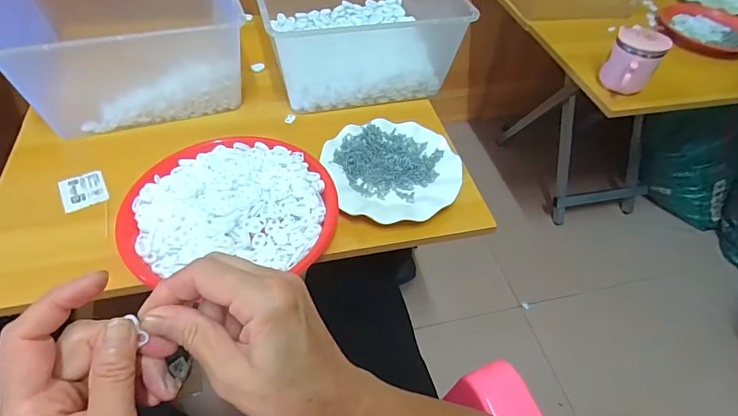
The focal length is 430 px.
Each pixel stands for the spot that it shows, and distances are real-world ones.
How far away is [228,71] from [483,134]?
3.216 ft

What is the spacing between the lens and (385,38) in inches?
27.06

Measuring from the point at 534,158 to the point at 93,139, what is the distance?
40.40 inches

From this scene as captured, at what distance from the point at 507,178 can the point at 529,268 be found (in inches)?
11.83

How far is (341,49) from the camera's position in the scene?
688 millimetres

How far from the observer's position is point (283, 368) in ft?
0.706

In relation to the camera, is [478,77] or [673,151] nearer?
[673,151]

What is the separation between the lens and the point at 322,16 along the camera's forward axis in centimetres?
76.2

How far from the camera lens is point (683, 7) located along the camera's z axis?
0.932 m

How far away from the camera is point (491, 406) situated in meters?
0.389

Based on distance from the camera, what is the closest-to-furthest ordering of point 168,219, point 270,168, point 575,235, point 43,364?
point 43,364
point 168,219
point 270,168
point 575,235

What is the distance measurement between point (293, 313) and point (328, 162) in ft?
1.145

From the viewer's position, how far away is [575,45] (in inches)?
33.09

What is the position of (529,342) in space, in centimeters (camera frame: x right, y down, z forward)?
(33.9, 28.4, 90.7)

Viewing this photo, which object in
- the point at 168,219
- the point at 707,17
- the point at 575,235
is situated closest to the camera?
the point at 168,219

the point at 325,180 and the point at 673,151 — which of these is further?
the point at 673,151

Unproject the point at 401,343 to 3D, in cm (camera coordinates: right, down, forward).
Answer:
(3.9, 16.6, 52.6)

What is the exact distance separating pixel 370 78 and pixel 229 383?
54.1 centimetres

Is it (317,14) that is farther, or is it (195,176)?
(317,14)

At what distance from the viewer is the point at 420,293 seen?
1017mm

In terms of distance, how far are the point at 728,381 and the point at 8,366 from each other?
1.258 metres

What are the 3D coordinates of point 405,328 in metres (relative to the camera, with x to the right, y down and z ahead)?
(0.047, 0.158, 0.561)

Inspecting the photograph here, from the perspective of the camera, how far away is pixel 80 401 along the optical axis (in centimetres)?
21.5
